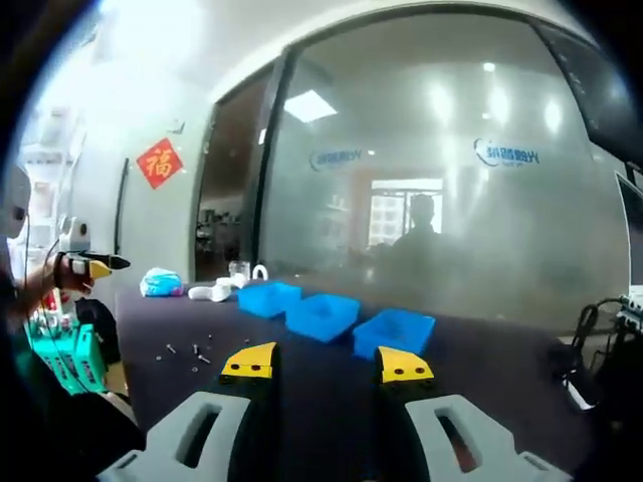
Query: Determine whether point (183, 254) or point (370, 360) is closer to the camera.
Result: point (370, 360)
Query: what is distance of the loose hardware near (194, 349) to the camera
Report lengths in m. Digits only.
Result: 0.280
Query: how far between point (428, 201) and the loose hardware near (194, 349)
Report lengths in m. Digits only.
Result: 0.710
